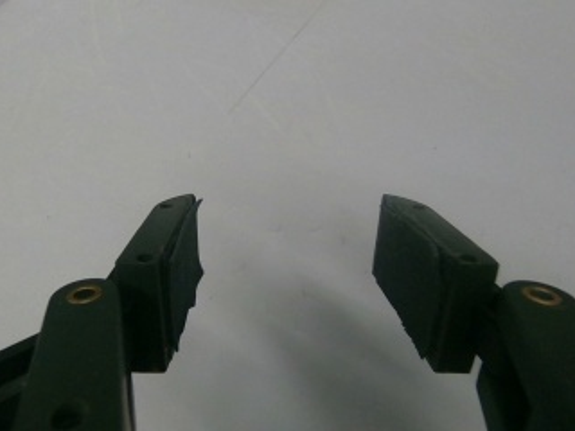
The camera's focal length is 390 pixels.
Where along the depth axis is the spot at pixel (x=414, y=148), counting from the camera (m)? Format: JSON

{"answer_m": 0.16}

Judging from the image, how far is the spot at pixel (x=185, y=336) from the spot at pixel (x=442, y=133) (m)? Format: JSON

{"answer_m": 0.12}

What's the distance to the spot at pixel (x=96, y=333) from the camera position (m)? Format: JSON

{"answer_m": 0.06}

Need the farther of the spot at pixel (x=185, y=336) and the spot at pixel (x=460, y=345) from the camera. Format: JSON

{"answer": "spot at pixel (x=185, y=336)"}

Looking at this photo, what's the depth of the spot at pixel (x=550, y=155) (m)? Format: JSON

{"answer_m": 0.15}

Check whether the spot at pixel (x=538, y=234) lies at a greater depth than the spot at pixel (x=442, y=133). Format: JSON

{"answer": false}

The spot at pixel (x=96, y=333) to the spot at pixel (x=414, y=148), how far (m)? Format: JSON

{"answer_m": 0.14}

